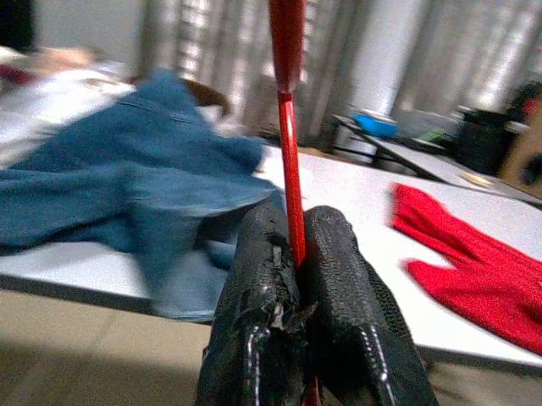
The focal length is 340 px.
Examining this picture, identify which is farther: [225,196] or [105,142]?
[105,142]

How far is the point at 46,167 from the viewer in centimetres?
36.1

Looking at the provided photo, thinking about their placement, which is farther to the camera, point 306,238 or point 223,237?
point 223,237

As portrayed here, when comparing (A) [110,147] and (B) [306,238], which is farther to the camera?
(A) [110,147]

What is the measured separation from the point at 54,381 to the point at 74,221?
0.806 meters

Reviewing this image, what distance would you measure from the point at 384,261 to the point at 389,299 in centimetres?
38.0

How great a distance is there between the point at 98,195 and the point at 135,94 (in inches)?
6.24

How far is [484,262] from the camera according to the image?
1.518 ft

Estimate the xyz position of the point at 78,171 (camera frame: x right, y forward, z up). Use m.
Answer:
(-0.175, 0.308, 0.024)

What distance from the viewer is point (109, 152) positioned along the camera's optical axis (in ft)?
1.273

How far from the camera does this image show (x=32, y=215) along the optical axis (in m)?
0.280

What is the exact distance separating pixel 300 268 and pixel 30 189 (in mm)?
291

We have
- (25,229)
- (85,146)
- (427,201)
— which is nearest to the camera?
(25,229)

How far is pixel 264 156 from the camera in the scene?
524mm

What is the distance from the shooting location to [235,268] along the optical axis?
6.7 cm

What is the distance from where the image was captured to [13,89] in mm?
380

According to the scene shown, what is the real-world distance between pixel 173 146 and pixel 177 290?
8.85 inches

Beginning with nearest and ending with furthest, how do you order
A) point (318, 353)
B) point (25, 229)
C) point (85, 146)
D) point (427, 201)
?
1. point (318, 353)
2. point (25, 229)
3. point (85, 146)
4. point (427, 201)

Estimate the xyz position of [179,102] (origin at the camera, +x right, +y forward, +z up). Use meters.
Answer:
(-0.120, 0.450, 0.126)

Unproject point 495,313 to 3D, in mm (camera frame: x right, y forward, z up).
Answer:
(230, 348, -118)

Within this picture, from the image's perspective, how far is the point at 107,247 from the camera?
1.009 ft

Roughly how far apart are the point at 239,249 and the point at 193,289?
194mm

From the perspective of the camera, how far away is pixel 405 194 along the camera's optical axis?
635 mm
